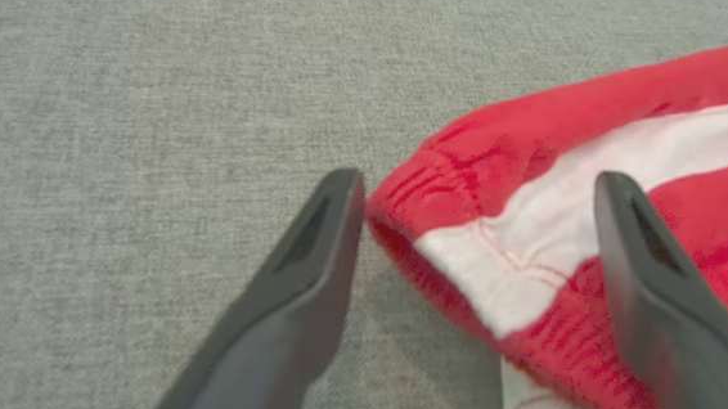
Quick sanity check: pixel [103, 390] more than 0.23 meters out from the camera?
Nope
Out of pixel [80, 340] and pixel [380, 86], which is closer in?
pixel [80, 340]
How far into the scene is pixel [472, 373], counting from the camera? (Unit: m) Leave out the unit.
0.128
